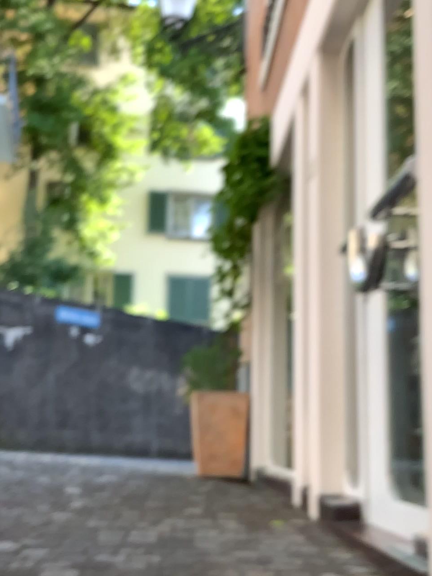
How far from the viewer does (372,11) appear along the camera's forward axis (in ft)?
8.91

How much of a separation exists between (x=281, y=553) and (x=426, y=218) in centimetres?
105

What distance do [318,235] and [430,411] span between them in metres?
1.67

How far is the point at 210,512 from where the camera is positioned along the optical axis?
2.93 metres

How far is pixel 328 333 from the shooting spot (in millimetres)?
3060

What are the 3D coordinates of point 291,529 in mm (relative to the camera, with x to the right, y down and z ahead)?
(262, 837, 2527)

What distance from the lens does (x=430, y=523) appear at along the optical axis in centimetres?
160

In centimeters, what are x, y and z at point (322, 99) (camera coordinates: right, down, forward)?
(47, -84, 331)

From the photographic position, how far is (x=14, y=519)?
2.65 meters

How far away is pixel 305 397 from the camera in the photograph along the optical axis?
3.17 meters

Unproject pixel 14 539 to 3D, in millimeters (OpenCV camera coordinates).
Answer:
(-618, 772, 2260)

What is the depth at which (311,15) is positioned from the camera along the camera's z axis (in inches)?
133

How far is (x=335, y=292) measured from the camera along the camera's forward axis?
3036mm

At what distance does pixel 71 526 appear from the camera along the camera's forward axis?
2.52m
